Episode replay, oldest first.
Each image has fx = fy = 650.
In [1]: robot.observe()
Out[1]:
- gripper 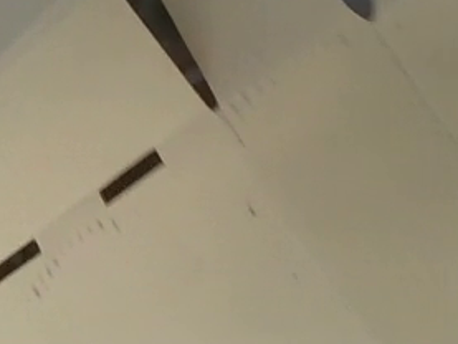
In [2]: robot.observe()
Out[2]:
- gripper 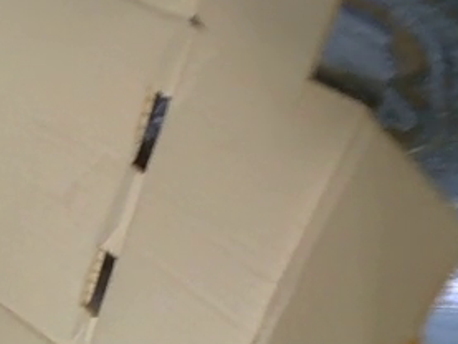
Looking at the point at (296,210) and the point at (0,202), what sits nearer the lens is the point at (296,210).
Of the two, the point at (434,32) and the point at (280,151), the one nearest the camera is the point at (434,32).
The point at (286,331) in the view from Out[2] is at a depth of 14.8 cm.
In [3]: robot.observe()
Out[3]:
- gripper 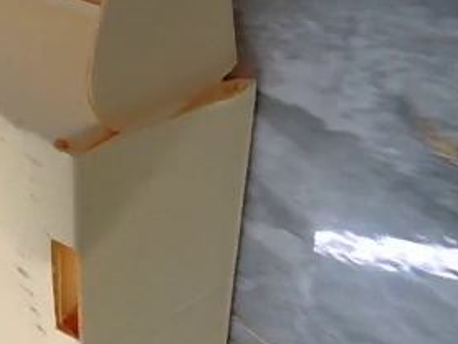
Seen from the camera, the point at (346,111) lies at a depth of 11.0 cm.
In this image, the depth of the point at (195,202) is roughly 11.8 cm.
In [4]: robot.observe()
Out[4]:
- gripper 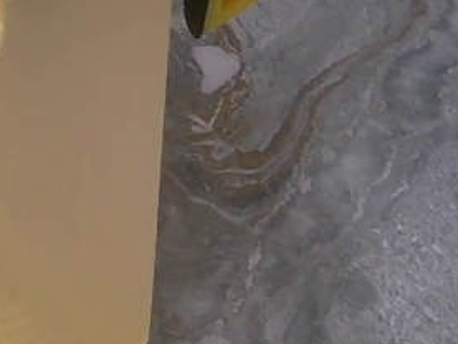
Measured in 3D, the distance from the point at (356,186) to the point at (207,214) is 5.5 cm.
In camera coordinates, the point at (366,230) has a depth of 23.2 cm.
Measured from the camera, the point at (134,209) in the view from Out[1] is 16.4 cm away.
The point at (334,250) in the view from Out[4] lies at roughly 22.7 cm from the camera.
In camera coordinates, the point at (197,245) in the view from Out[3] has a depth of 12.4 cm.
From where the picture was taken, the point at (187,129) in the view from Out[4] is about 23.8 cm away.
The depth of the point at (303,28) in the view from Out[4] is 26.6 cm.
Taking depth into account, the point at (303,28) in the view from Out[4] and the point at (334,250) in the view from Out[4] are 9.3 cm apart.
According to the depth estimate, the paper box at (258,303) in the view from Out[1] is 16.2 cm from the camera.
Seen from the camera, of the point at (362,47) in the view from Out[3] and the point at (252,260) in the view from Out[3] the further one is the point at (252,260) in the view from Out[3].
